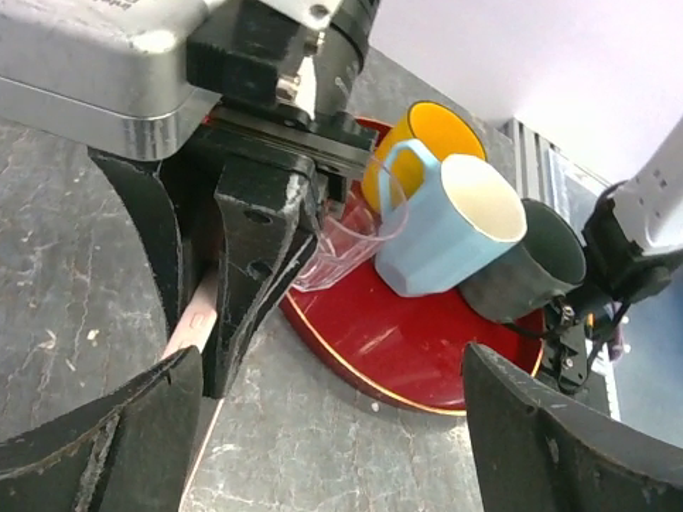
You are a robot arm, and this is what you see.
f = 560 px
Is the surface at x=409, y=321 or the surface at x=167, y=388 the nearer one?
A) the surface at x=409, y=321 B) the surface at x=167, y=388

B

Is the surface at x=27, y=178 or the surface at x=188, y=188 the nearer one?
A) the surface at x=27, y=178 B) the surface at x=188, y=188

B

Is the surface at x=207, y=130 or the surface at x=392, y=307 the nearer one?
A) the surface at x=392, y=307 B) the surface at x=207, y=130

B

Compute the norm of the vector from the surface at x=188, y=188 to the surface at x=409, y=321.
A) 33 cm B) 21 cm C) 51 cm

A

